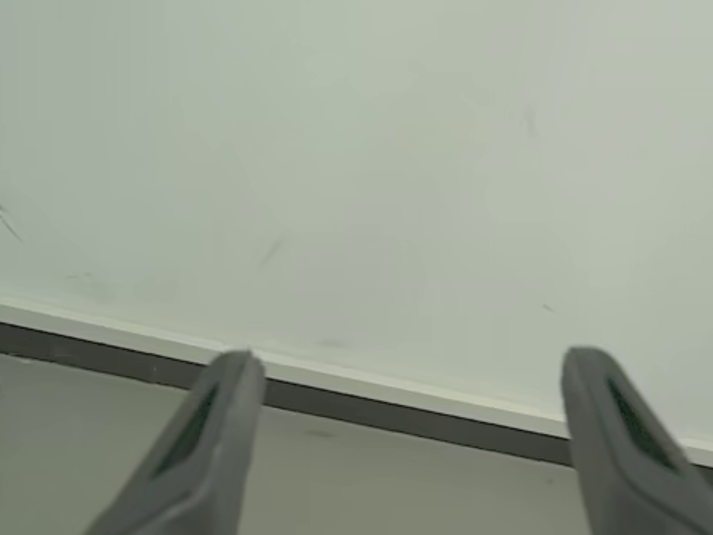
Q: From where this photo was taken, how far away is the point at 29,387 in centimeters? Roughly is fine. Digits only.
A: 80
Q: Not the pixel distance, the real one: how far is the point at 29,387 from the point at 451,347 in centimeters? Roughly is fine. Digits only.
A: 45
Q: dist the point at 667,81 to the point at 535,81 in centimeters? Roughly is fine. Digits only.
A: 11
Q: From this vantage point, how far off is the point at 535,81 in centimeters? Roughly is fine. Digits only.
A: 65
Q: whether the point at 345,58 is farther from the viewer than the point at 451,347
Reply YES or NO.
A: NO
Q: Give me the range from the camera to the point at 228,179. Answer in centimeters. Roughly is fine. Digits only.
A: 72
